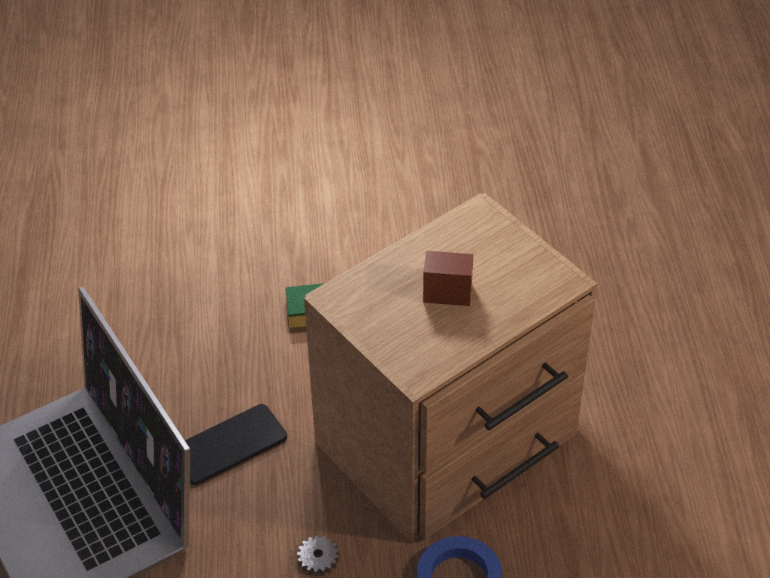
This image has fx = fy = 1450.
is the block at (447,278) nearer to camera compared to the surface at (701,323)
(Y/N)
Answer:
Y.
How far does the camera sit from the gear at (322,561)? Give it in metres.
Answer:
1.98
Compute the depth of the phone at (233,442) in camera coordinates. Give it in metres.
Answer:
2.12
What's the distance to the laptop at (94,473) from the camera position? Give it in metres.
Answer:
2.08
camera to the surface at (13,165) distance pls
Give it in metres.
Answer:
2.55
